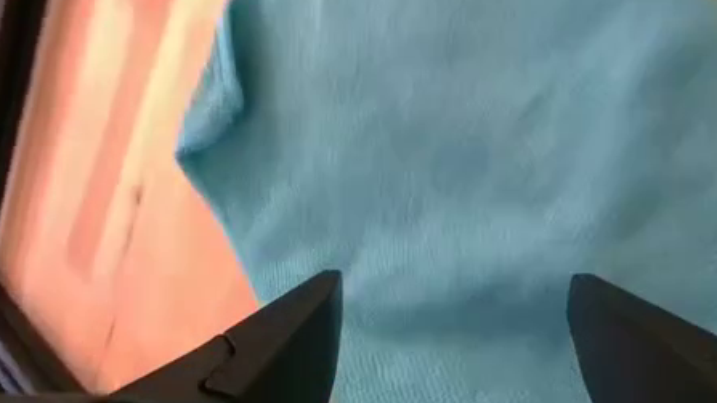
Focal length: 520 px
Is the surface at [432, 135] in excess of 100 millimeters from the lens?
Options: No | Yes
Yes
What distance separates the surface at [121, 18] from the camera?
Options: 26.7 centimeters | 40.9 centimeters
26.7 centimeters
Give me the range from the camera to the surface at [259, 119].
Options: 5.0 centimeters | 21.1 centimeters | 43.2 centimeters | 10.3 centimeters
21.1 centimeters
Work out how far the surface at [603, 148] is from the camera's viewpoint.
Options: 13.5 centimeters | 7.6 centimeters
13.5 centimeters
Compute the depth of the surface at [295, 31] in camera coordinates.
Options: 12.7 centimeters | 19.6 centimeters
19.6 centimeters
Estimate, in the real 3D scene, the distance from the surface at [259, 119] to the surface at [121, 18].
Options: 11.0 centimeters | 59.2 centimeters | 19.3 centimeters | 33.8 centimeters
11.0 centimeters
